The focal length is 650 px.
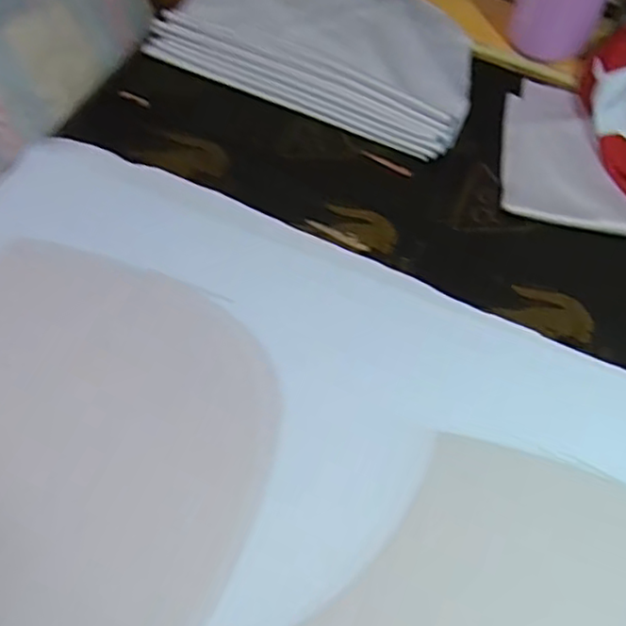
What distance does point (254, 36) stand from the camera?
71.7 centimetres

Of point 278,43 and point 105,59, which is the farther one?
point 105,59

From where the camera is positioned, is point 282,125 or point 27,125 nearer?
point 282,125

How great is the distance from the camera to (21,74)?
73.6cm

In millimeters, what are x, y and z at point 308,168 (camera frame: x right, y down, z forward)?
(-4, -151, 674)

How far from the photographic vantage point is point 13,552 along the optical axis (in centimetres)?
51.7

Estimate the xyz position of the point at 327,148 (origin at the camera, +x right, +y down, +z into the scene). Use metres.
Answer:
(0.015, -0.174, 0.680)

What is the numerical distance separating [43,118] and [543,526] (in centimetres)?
68.5

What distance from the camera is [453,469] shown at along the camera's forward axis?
0.526m

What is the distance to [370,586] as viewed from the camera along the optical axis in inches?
19.83

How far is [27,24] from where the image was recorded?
0.724 metres

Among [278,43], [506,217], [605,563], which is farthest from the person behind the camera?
[278,43]

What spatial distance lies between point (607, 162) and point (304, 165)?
0.309 meters

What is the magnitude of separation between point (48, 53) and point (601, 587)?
769mm

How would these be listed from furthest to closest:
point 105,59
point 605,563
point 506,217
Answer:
point 105,59 > point 506,217 > point 605,563

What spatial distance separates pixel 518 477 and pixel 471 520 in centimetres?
5.1

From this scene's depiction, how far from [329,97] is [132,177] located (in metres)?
0.225

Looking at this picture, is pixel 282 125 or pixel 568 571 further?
pixel 282 125

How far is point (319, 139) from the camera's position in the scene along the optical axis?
2.239ft

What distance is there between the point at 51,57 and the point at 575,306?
0.635m

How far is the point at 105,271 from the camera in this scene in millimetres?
604

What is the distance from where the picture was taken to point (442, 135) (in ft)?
2.204

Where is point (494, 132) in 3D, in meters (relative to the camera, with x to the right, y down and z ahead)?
(0.194, -0.193, 0.688)
